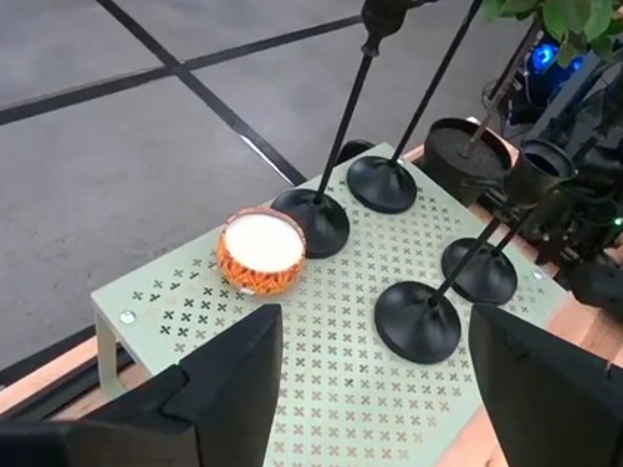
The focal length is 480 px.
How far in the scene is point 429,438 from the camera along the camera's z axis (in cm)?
32.4

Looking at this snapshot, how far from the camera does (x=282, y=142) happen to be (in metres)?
2.116

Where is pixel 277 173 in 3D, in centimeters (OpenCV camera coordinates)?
(-13.6, -24.7, 197.9)

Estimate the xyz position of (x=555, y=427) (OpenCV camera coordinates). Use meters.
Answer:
(0.037, 0.030, 0.070)

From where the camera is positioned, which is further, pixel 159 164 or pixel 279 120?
pixel 279 120

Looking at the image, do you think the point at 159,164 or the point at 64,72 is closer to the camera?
the point at 159,164

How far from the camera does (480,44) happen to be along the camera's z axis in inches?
131.59

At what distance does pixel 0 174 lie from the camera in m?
1.648

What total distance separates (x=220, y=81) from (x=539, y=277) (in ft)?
6.975

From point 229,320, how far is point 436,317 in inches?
6.16

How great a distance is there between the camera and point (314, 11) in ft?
10.105

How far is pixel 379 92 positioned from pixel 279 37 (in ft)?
2.200

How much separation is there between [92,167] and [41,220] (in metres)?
0.291

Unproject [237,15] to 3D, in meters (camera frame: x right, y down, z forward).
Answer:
(-0.423, -1.260, 2.807)

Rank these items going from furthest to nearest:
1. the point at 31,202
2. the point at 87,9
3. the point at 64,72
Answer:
the point at 87,9, the point at 64,72, the point at 31,202

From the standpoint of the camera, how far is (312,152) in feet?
6.954

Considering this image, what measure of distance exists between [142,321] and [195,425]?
0.962 feet

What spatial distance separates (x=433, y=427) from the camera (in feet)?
1.082

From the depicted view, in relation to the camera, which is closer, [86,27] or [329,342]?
[329,342]

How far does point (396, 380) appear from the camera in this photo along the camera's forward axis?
348 mm

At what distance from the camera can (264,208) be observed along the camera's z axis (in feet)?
1.213

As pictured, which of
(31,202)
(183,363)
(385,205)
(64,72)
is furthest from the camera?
(64,72)

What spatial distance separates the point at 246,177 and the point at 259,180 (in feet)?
0.175
